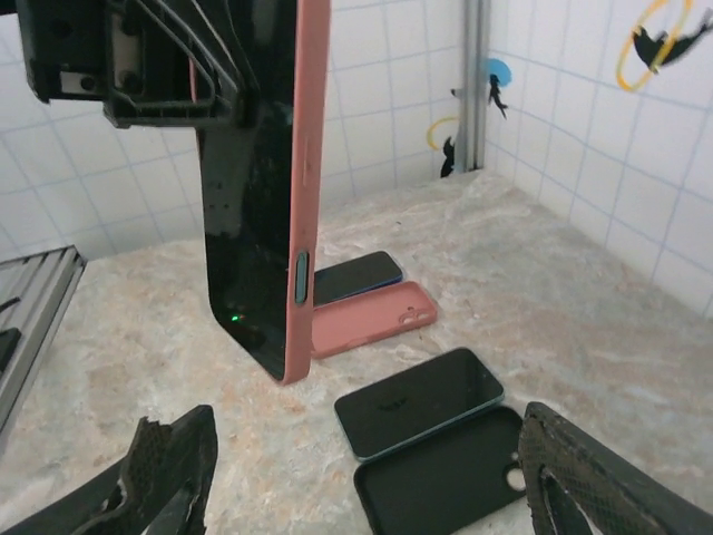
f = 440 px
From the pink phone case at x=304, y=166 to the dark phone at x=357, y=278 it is 42.2 centimetres.
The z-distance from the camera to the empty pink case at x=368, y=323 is 49.1 centimetres.
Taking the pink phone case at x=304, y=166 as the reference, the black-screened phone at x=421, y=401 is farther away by 25.6 centimetres.
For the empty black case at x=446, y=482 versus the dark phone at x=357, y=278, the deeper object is the dark phone.
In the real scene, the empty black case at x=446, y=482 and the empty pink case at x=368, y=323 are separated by 19.5 centimetres, point to point.
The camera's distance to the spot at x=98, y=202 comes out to 70.8 centimetres.
